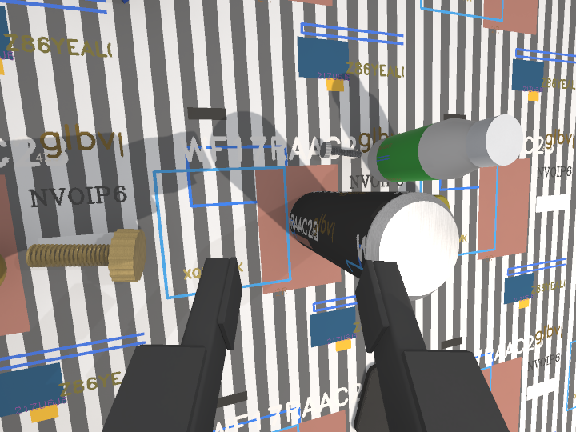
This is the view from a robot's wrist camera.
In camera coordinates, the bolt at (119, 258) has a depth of 18 cm.
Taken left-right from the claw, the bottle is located 10 cm right.
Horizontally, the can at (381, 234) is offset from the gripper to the right.
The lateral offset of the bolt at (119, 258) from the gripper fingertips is 12 cm left.
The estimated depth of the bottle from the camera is 18 cm.
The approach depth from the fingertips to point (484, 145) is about 8 cm.
